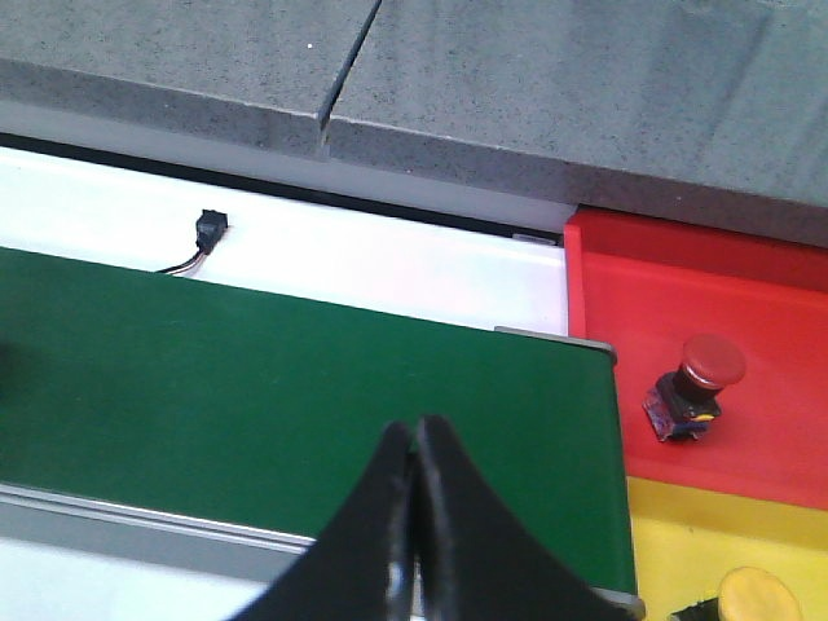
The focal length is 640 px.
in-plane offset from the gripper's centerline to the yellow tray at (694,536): 170 mm right / 207 mm down
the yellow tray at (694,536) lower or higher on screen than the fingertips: Lower
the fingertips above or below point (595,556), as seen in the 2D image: Above
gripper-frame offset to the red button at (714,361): 184 mm right / 107 mm down / 261 mm forward
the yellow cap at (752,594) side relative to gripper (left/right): Right
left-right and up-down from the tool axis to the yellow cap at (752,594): 156 mm right / 165 mm down
